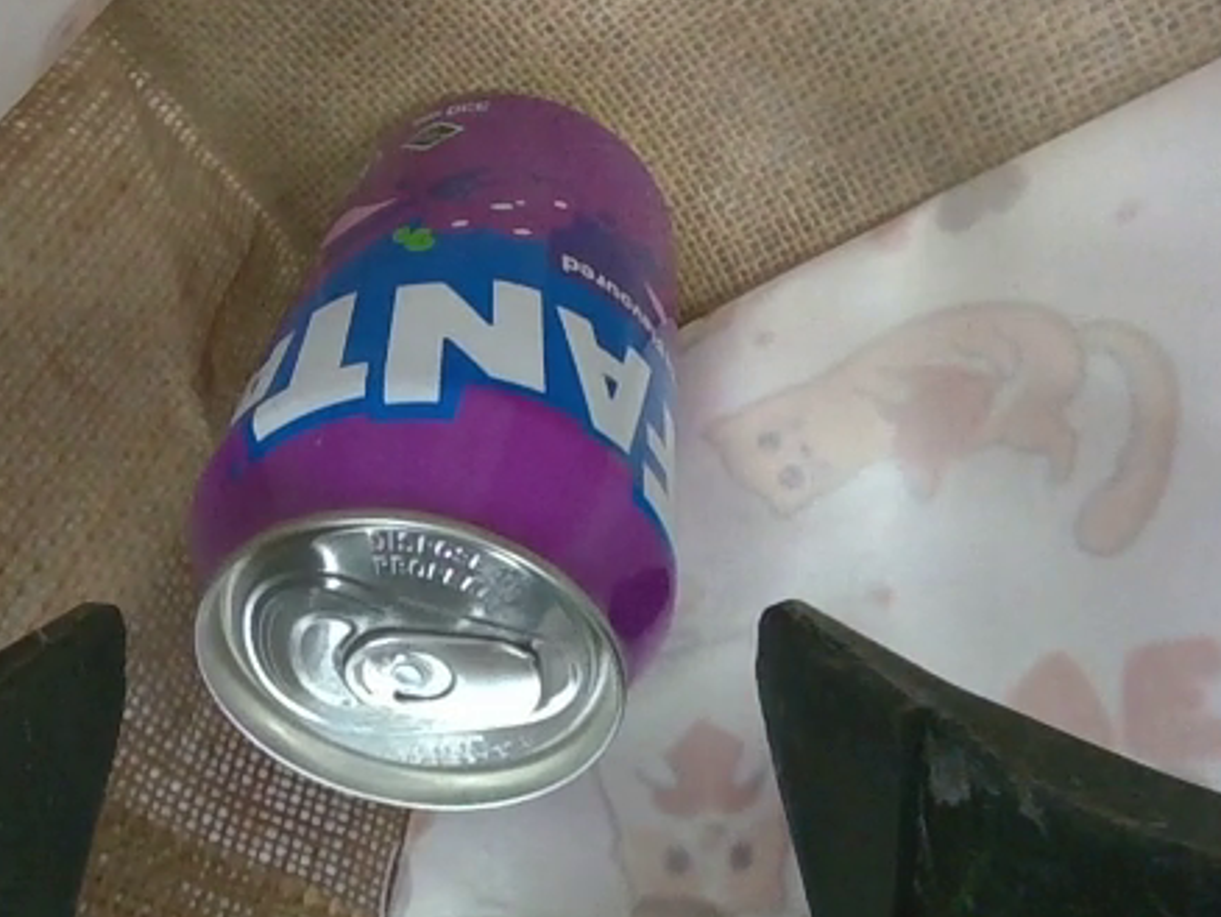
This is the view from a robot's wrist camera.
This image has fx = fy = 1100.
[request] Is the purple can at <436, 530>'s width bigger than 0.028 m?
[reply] Yes
